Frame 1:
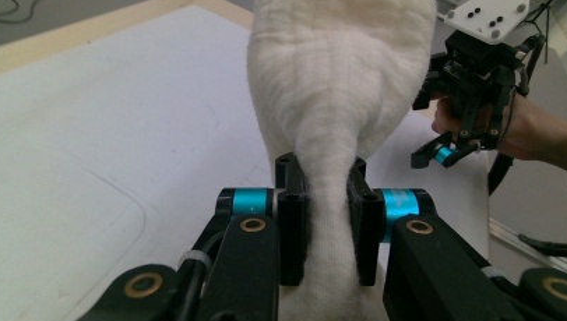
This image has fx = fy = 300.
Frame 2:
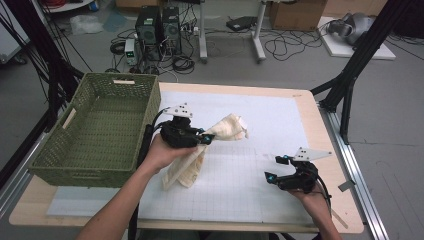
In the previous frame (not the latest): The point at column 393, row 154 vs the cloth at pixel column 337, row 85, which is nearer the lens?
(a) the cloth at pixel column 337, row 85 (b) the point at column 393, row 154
a
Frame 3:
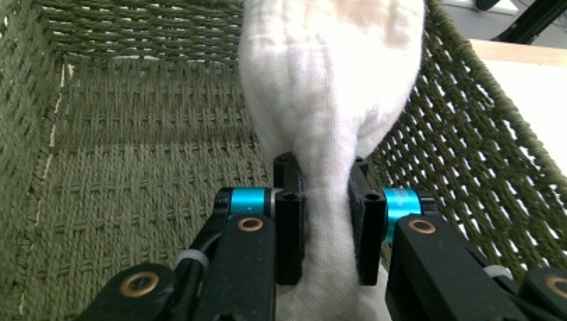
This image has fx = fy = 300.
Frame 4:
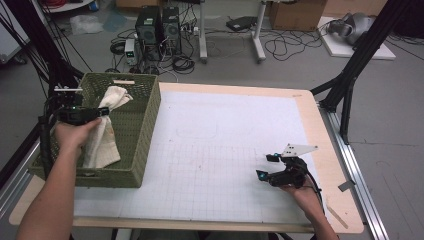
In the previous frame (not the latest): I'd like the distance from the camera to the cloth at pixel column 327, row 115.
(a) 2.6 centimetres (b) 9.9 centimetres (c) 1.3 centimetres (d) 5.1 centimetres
b
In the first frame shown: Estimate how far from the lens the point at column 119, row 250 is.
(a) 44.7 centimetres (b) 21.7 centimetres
b
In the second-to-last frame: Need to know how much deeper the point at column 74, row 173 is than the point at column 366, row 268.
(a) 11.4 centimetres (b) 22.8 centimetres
a
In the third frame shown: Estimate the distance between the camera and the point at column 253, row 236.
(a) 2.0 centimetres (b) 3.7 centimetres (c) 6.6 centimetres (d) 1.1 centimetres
c
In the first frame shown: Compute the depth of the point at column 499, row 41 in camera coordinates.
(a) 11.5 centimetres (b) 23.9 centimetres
b
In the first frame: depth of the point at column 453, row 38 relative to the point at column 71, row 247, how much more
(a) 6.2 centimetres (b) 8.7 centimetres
a
